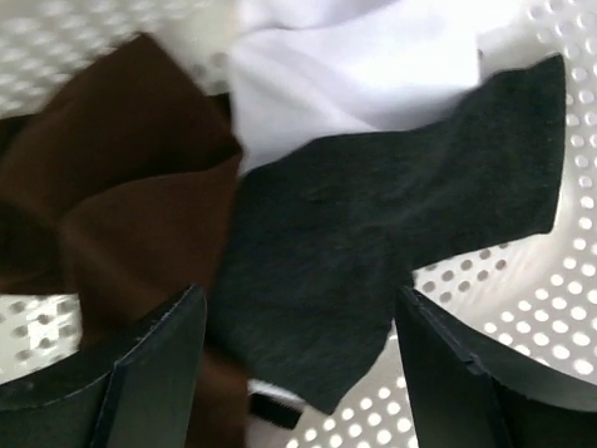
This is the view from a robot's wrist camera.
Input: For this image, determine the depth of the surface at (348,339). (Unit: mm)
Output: Somewhere near 218 mm.
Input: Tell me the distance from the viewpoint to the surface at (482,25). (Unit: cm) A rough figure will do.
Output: The surface at (482,25) sits about 21 cm away.
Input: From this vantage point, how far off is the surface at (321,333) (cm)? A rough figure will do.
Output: Looks like 22 cm.
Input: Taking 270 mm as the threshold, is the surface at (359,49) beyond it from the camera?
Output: No
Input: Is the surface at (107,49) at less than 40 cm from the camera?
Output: Yes
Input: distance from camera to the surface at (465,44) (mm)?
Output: Depth: 206 mm.
